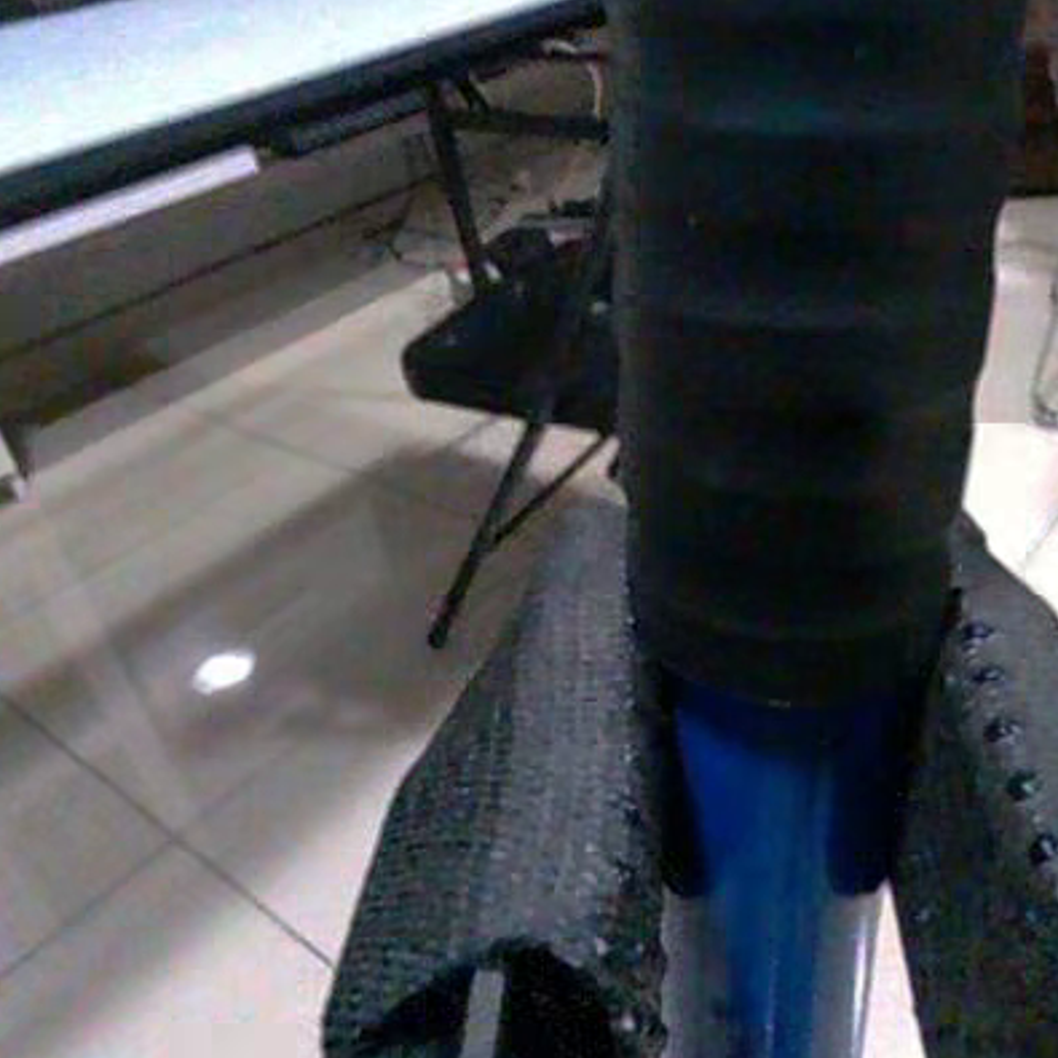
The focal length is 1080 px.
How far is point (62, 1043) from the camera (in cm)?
84.8
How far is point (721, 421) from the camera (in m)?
0.062
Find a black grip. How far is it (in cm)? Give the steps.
Pixel: (818, 373)
Edges: (620, 262), (989, 262)
Size in pixels = 989 - 620 = 369 px
Real size ≈ 2.2 cm
Distance from the camera = focal length · real size / size in pixels = 1080 · 2.2 / 369 = 6.4 cm
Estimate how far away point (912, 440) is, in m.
0.063
